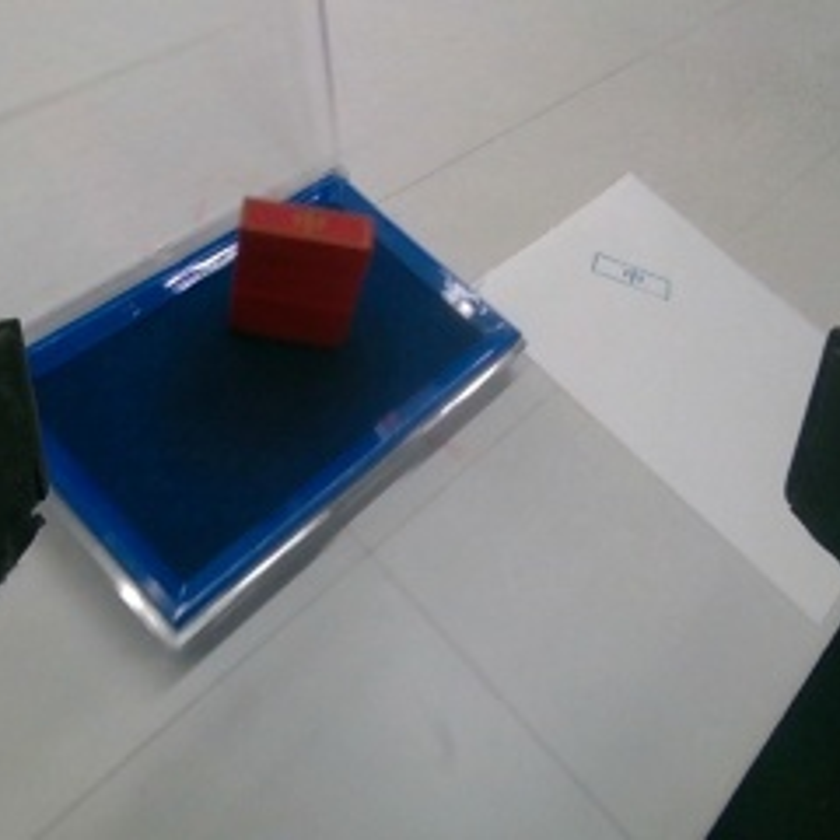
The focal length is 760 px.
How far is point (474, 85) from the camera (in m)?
0.317
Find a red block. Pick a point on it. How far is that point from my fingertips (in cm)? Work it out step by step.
Where the fingertips would meet: at (397, 387), depth ~ 10.8 cm
Red block: at (302, 267), depth ~ 19.4 cm
Forward = object depth - fingertip depth = 19.4 - 10.8 = 8.6 cm
Right of the fingertips ~ -2.0 cm
Down from the fingertips ~ -3.4 cm
Total distance = sqrt(forward**2 + right**2 + down**2) = sqrt(8.6**2 + (-2.0)**2 + (-3.4)**2) = 9.5 cm
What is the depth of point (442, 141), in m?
0.294
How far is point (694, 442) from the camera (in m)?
0.247
